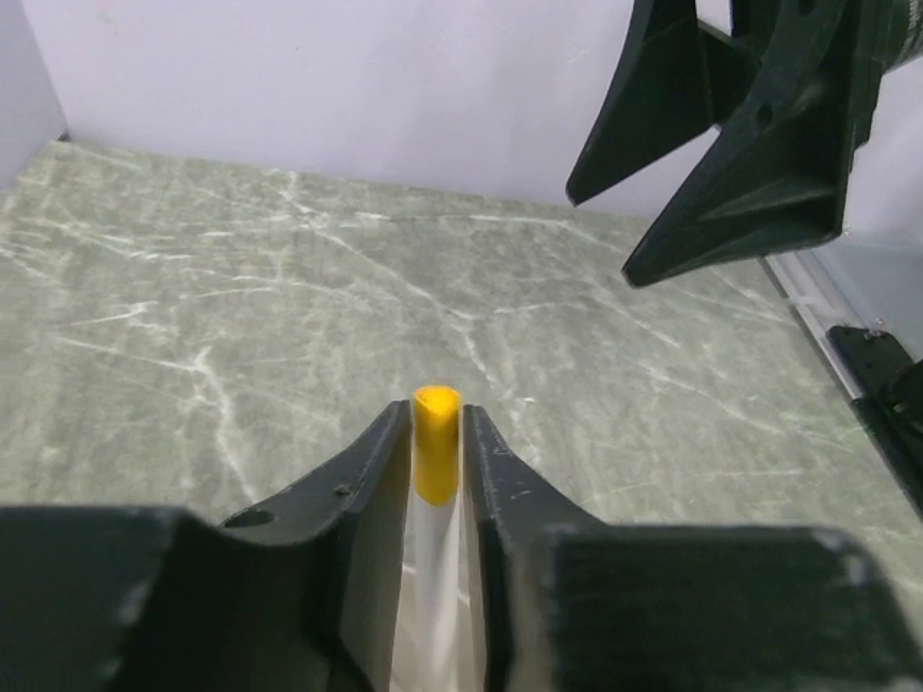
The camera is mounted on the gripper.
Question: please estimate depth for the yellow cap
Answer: Around 5.5 in

